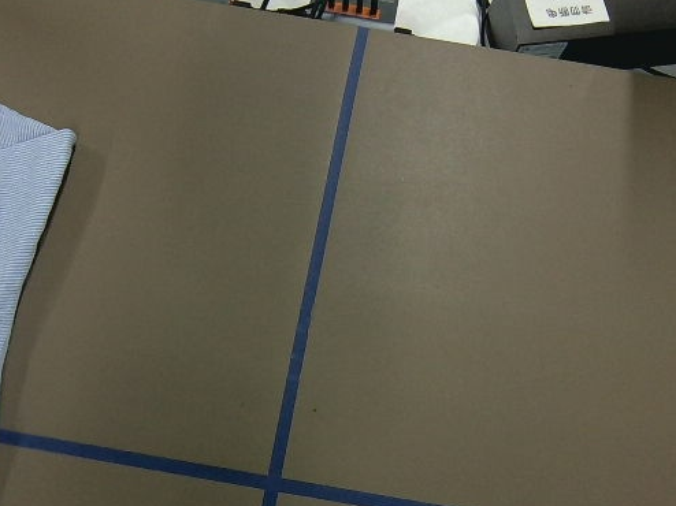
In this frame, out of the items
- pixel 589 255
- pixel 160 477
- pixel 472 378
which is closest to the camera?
pixel 160 477

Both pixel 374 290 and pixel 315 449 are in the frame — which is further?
pixel 374 290

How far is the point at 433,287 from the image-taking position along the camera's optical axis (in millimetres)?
510

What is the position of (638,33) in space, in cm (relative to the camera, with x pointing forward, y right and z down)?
(63.9, 30.2, -22.1)

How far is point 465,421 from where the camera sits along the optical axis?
0.479 meters

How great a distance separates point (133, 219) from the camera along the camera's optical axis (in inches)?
20.38

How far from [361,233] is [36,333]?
26.6cm

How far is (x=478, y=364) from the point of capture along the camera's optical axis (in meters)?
0.493

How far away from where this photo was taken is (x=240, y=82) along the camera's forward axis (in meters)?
0.560

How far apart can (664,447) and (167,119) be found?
0.480 m

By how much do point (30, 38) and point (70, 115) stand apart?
3.40 inches

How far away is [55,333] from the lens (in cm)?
48.8

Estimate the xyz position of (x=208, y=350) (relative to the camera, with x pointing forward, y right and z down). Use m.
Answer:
(0.487, -0.100, 0.076)

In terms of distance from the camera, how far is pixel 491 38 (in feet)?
2.287

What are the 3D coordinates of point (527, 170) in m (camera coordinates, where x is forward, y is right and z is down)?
(0.545, 0.163, -0.071)

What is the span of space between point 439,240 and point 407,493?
0.200 meters

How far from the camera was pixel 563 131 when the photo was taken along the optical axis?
55.7 cm

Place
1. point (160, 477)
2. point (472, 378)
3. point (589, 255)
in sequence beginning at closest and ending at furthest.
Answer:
point (160, 477)
point (472, 378)
point (589, 255)

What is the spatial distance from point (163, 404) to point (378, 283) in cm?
19.0

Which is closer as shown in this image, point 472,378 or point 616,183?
point 472,378

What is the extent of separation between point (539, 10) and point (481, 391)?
0.393m

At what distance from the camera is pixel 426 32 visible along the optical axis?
0.703 metres

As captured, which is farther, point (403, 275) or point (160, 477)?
point (403, 275)
